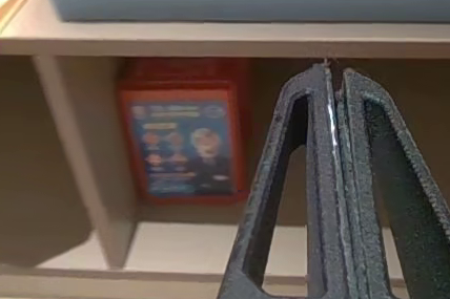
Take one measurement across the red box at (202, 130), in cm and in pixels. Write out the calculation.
Actual size ≈ 14.0 cm
Edge pixels: (126, 130), (246, 130)
Size in the image = 246 − 126 = 120 px
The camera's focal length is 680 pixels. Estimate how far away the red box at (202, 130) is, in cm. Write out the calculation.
Depth = focal length × actual size / size in the image = 680 × 14.0 / 120 = 79.3 cm
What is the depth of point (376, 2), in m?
0.56
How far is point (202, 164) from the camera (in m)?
0.83
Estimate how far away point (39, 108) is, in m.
1.01
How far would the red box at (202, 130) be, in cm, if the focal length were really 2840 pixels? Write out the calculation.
Depth = focal length × actual size / size in the image = 2840 × 14.0 / 120 = 331.3 cm
